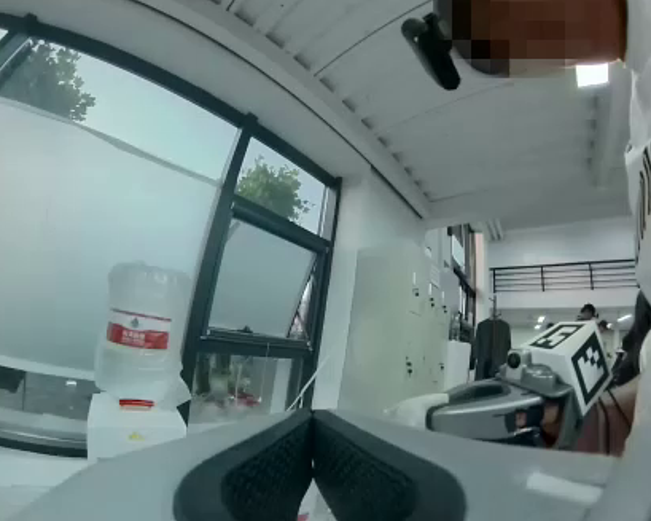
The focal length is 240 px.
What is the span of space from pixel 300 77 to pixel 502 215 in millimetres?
2174

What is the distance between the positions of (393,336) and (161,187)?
1.570m

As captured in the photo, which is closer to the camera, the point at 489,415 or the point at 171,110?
the point at 489,415

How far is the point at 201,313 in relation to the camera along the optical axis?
1.174 metres

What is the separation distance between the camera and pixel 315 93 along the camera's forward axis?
1.502 meters

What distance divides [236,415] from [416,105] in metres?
2.660

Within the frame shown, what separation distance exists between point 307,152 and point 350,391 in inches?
71.65

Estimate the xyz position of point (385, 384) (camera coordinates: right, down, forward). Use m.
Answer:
(0.360, 0.710, 1.256)

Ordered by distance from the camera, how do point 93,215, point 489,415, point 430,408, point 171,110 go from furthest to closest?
point 171,110 → point 93,215 → point 430,408 → point 489,415

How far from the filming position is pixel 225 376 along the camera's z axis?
56.57 inches

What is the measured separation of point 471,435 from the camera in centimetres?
15.8

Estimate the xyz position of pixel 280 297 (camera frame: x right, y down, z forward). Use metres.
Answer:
(-0.325, 0.264, 1.713)

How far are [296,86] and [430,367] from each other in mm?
2069

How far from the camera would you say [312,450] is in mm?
88

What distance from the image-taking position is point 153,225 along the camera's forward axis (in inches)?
43.78

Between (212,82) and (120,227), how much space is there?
1.078 metres

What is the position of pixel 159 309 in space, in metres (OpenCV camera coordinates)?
(-0.496, 0.137, 0.617)

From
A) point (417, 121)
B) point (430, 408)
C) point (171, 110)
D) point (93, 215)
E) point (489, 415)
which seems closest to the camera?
point (489, 415)

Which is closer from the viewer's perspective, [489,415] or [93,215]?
[489,415]

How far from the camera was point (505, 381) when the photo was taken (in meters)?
0.205

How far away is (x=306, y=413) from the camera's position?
0.094 meters

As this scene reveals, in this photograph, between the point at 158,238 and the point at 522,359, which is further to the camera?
the point at 158,238

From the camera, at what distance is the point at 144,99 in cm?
110.8
